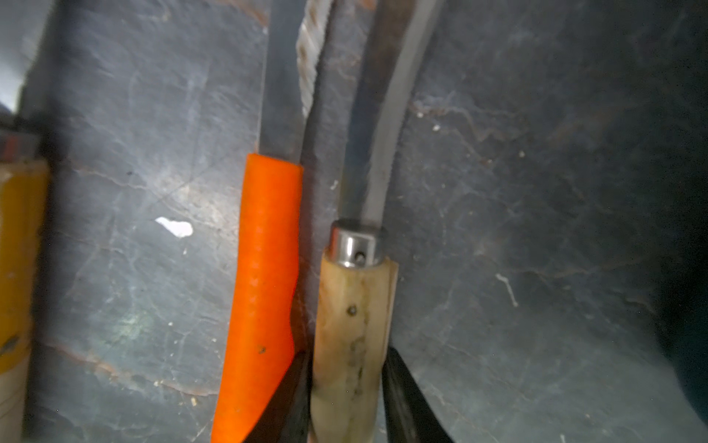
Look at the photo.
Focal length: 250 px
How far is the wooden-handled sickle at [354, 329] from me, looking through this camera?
~0.071 m.

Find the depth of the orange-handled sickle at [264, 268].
~0.071 m.

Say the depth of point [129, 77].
~0.069 m.

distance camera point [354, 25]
~0.067 m.

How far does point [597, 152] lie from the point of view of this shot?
~0.076 m.

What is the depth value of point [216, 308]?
~0.090 m.

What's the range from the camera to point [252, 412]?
~0.079 m.

